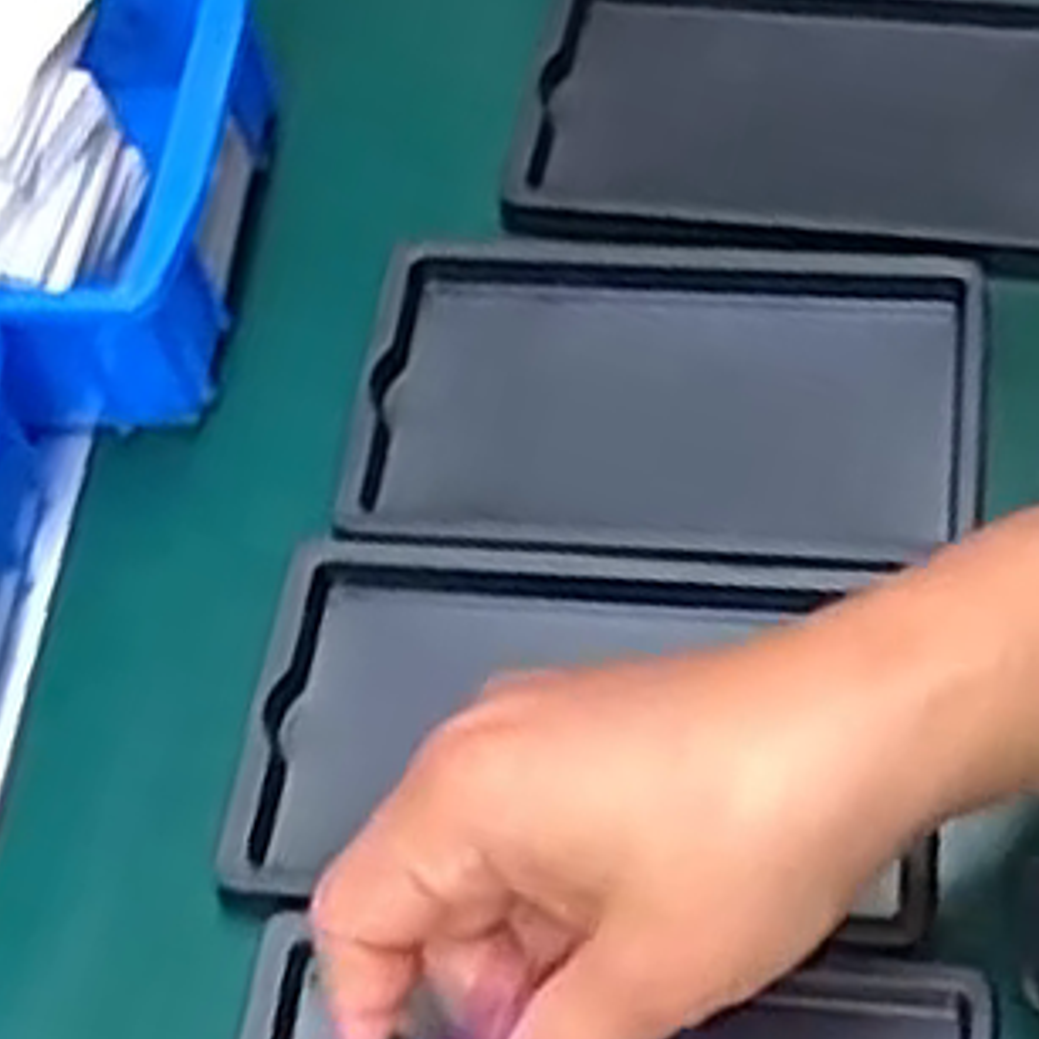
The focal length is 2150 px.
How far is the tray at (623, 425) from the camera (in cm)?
56.1
